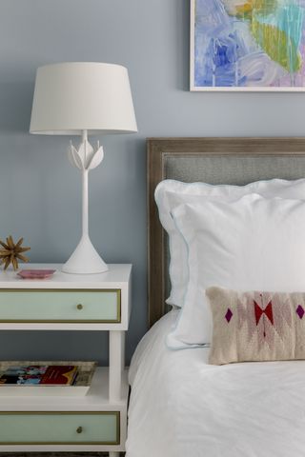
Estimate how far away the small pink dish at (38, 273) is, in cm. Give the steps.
Endpoints: (17, 274), (53, 274)
Physical span ≈ 12.8 cm
Apparent span = 53 - 17 = 36 px
Focal length ≈ 600 px
Distance from the camera = focal length · physical span / apparent span = 600 · 12.8 / 36 = 213.3 cm
